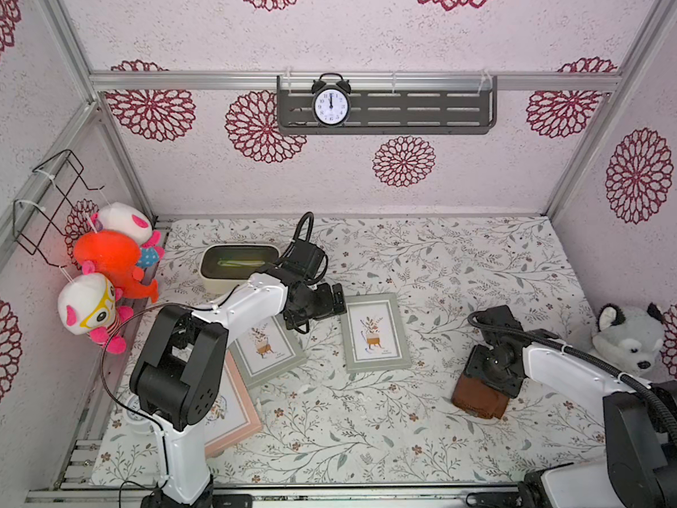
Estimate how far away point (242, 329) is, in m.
0.602
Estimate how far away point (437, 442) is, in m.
0.845
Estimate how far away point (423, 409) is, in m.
0.885
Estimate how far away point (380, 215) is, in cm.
126.6
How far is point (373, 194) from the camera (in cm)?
123.4
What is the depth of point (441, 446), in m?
0.837
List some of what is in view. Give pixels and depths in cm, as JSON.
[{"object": "black alarm clock", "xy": [330, 103], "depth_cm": 91.2}]
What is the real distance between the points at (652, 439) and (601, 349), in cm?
40.6
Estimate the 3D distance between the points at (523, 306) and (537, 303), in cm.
3.9
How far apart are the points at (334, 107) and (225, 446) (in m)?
0.732
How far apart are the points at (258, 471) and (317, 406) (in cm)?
16.7
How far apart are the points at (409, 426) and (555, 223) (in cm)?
78.8
